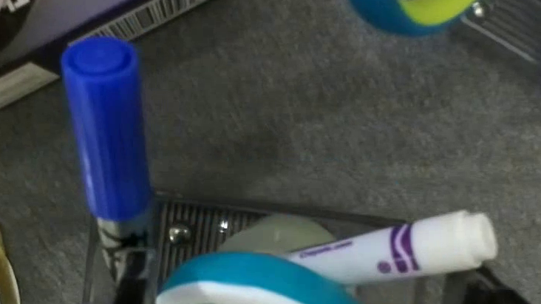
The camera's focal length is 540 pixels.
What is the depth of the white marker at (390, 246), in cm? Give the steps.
Real span ≈ 1.4 cm
Edges: (387, 228), (397, 279)
Apparent span = sqrt((397 - 387)^2 + (279 - 228)^2) = 52 px
Distance from the camera = focal length * real span / apparent span = 540 * 1.4 / 52 = 14.5 cm
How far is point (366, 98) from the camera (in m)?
0.226
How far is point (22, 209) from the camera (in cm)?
23.5
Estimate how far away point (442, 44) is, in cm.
22.3
